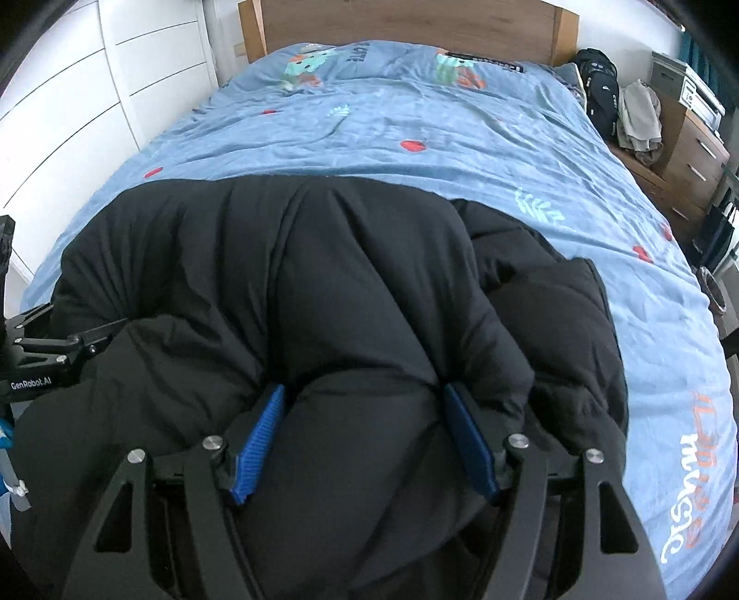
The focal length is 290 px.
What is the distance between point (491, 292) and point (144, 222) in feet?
0.655

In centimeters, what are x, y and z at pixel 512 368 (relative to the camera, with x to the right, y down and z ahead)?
(5.4, 2.1, 9.2)

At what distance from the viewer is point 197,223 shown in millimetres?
113

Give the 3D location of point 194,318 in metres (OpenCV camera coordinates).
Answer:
(-0.069, 0.003, 0.100)

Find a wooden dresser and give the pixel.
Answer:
(693,153)

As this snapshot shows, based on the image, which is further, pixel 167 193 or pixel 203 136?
pixel 203 136

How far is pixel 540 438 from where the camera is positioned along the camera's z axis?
0.092m

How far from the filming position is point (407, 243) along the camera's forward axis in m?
0.107

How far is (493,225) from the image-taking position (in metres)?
0.175

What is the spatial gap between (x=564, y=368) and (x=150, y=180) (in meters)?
0.668

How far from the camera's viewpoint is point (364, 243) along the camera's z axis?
0.107m

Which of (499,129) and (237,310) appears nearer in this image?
(237,310)

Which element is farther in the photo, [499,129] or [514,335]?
[499,129]

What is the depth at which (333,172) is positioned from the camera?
329mm

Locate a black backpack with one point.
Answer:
(600, 96)

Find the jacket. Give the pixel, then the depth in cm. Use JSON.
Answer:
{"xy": [360, 286], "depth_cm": 10.1}

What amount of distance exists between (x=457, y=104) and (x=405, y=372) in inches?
27.20

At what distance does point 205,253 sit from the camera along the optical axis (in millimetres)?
108

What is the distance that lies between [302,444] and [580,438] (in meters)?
0.114

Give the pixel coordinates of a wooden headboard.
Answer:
(407,23)

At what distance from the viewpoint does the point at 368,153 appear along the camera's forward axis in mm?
353
